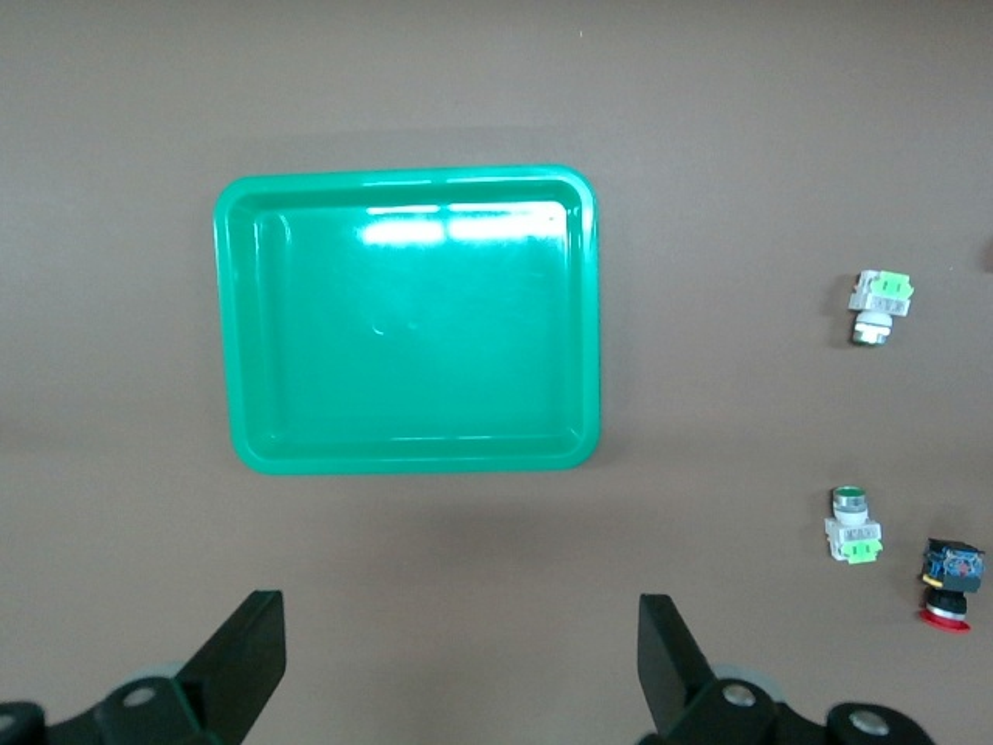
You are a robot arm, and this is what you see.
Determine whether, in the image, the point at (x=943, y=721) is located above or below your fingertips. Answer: below
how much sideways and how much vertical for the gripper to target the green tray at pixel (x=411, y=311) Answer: left: 7.2 centimetres / up: 9.0 centimetres
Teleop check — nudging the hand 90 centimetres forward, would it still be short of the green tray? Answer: no
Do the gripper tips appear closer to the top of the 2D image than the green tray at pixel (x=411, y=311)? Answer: no
